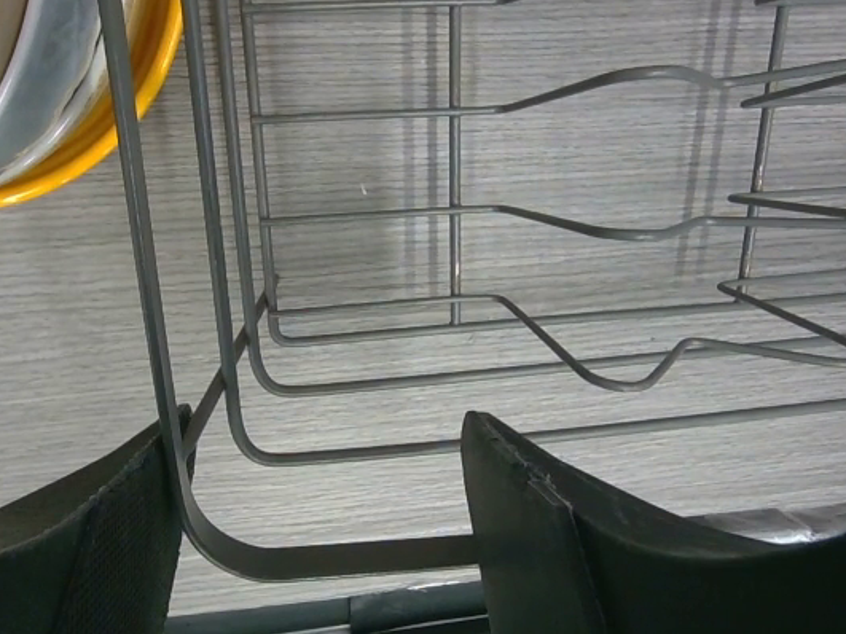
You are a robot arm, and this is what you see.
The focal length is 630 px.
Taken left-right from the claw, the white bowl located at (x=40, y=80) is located 4.7 cm to the left.
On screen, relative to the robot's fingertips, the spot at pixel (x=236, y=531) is lower.
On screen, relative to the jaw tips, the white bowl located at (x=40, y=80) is higher.
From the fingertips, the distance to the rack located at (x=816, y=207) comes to 22.5 cm.
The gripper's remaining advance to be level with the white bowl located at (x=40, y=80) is 1.9 cm.
